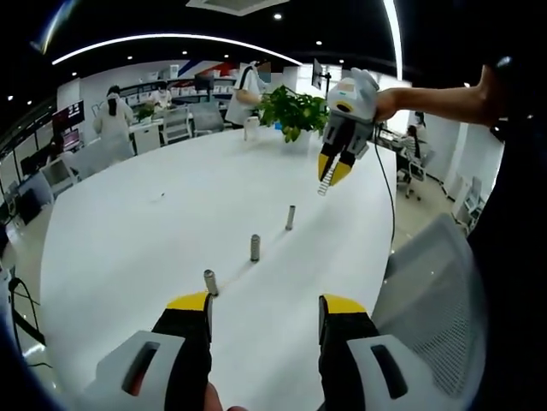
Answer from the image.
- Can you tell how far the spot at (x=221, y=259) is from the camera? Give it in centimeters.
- 31.0 centimeters.
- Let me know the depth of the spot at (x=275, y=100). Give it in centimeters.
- 70.9 centimeters.
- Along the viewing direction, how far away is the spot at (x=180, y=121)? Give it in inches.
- 97.3 inches.
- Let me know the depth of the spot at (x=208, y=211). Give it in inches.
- 16.6 inches.
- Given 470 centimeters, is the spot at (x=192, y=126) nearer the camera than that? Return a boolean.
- True
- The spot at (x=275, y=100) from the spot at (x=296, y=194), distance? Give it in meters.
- 0.501 meters.
